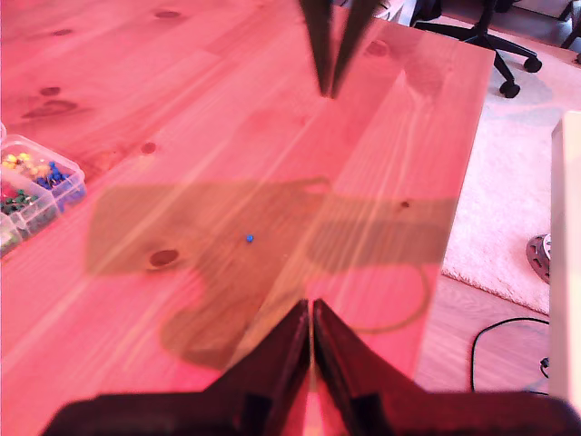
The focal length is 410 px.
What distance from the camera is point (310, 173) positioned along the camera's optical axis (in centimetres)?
30.3

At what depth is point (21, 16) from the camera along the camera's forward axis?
0.414 m

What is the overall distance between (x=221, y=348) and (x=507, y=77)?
78.35 inches

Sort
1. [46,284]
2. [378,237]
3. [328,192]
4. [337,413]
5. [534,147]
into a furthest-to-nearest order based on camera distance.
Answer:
[534,147], [328,192], [378,237], [46,284], [337,413]

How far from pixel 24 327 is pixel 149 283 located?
6.0 centimetres

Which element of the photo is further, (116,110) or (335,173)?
(116,110)

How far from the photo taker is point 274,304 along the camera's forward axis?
22.5cm

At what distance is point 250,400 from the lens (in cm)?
6.1

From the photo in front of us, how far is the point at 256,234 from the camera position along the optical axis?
25.7 cm

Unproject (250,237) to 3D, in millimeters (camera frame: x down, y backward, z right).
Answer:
(9, -252, -29)

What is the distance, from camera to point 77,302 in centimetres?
21.3

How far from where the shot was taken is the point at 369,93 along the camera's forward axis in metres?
0.390

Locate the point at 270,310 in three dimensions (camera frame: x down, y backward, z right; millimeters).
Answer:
(47, -222, -14)

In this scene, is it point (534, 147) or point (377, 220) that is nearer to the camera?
point (377, 220)

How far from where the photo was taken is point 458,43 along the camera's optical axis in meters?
0.493

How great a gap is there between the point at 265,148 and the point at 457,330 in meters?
0.828

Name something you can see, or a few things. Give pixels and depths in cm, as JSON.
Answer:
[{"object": "pin", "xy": [249, 239], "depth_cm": 25.2}]

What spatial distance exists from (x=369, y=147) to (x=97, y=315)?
0.229 meters
